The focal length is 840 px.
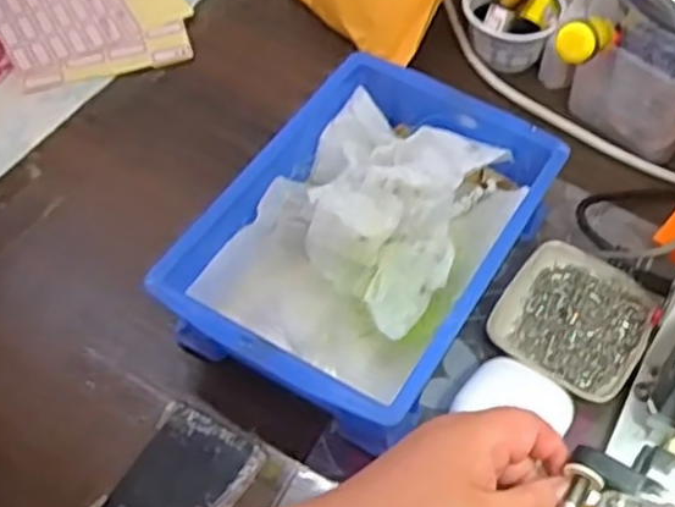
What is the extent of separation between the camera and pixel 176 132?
2.271 ft

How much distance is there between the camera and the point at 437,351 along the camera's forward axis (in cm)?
49.0

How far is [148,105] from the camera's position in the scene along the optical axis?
701 mm

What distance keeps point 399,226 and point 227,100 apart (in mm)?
242

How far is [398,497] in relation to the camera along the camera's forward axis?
378 mm

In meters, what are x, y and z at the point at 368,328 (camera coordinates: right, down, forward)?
(0.022, 0.048, 0.551)

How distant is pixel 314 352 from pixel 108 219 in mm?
204

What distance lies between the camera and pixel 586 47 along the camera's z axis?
499mm

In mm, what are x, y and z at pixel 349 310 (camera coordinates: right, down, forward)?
(10, 37, 552)

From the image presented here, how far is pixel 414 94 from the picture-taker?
62.4cm

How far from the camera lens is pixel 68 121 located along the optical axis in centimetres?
71.0

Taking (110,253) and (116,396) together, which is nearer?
(116,396)

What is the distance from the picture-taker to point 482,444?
38.0 centimetres

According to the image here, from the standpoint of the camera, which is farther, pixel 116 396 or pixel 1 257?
pixel 1 257

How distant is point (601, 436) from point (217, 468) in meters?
0.239

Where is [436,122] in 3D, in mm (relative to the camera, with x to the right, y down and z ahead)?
(74, -96, 608)

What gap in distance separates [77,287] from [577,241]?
1.190 ft

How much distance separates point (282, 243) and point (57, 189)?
191mm

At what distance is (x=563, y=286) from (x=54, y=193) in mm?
386

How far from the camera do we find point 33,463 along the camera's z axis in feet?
1.810
